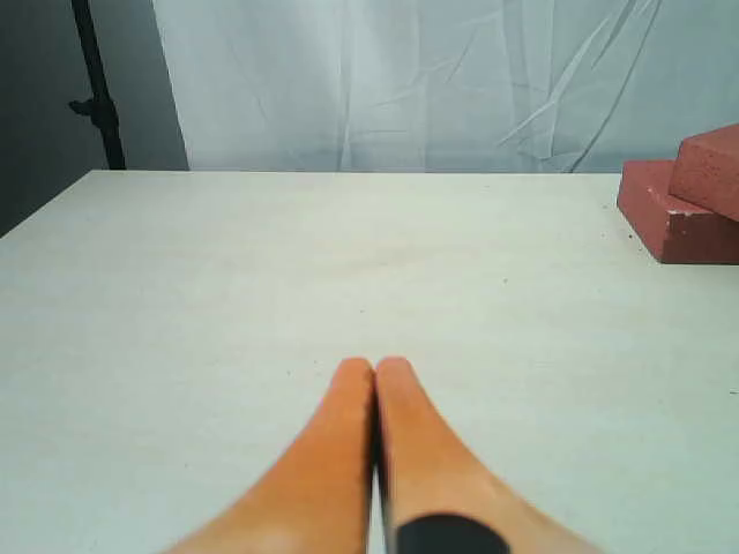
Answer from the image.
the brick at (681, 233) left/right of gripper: right
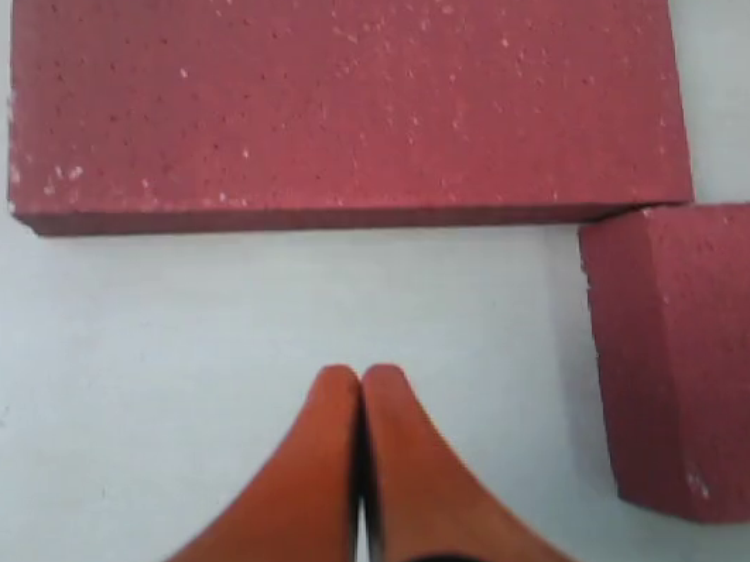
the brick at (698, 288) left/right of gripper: right
